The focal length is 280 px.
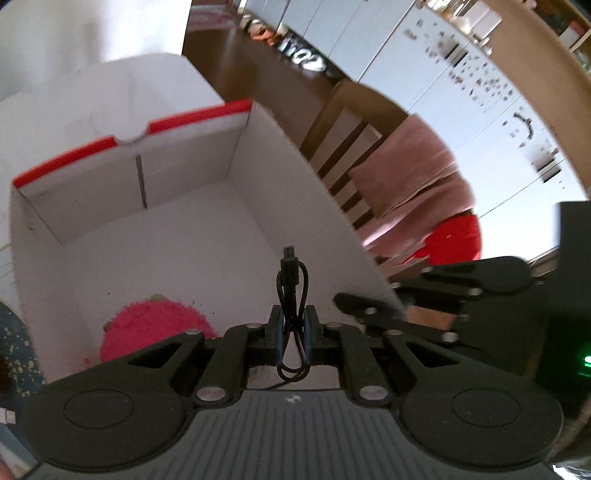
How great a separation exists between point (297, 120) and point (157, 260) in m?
1.51

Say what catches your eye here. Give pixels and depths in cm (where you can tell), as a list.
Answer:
- fuzzy pink plush ball [155,325]: 15.2 cm
- coiled black cable [292,295]

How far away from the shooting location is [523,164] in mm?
1041

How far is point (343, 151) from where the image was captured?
59.9cm

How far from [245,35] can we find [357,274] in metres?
2.50

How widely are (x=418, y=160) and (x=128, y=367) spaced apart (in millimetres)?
521

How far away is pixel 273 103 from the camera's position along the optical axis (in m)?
1.52

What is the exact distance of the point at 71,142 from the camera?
236 mm

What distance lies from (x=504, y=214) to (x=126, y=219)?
1727 mm

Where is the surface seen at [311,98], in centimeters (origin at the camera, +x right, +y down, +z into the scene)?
(13.3, -100.0, 168.8)

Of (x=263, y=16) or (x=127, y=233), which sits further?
(x=263, y=16)

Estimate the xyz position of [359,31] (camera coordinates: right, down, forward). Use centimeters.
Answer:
(45.4, -142.8, 139.5)

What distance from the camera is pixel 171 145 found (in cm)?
19.1

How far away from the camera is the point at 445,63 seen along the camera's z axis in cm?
112.2

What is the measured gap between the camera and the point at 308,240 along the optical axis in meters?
0.22

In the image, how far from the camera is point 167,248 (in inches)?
9.38

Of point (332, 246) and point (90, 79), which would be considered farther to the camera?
point (90, 79)

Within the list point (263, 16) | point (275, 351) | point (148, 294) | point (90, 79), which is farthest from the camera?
point (263, 16)
